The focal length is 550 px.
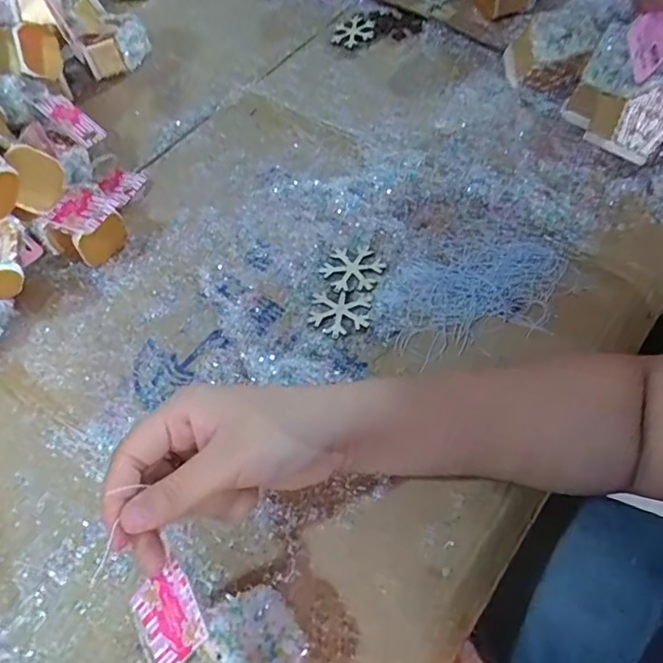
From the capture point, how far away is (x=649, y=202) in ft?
1.637

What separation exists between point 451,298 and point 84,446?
0.316m

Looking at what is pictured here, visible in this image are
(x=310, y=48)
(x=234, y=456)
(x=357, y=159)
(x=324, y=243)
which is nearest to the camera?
(x=234, y=456)

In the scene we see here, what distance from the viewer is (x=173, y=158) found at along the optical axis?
1.943ft

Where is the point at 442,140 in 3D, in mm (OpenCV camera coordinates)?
(115, -197, 568)

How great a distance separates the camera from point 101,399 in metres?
0.444

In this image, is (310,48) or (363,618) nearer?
(363,618)

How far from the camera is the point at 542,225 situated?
501mm

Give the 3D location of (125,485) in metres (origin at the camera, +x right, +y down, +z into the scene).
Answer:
(-0.103, 0.077, 0.274)

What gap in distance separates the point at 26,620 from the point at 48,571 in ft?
0.098

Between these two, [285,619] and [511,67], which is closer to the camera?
[285,619]

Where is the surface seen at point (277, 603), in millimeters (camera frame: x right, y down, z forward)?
(-30, 152, 306)

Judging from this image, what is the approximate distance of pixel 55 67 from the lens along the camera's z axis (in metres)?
0.569

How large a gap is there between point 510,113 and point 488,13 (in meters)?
0.138

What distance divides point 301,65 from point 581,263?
15.63 inches

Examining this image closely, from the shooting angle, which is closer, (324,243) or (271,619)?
(271,619)

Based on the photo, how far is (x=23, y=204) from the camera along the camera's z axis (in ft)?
1.492

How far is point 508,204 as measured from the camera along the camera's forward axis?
0.510 metres

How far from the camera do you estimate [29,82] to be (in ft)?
1.821

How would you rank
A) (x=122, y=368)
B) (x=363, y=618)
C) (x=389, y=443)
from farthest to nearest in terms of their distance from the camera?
(x=122, y=368), (x=363, y=618), (x=389, y=443)

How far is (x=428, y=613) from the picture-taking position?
0.349 meters

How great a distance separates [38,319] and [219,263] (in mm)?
168

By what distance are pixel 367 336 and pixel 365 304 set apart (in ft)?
0.093
